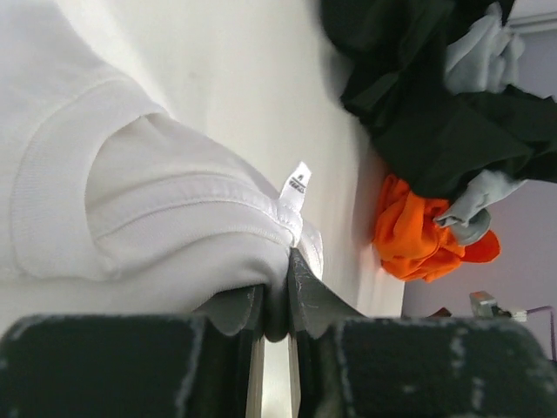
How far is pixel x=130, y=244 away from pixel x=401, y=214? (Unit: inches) 19.2 inches
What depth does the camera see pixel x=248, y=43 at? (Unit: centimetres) 29.6 centimetres
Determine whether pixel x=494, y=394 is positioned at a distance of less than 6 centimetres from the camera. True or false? true
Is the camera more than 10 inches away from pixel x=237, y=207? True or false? false
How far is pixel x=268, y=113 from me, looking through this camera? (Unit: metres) 0.334 metres
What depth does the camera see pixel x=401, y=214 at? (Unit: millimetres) 532 millimetres
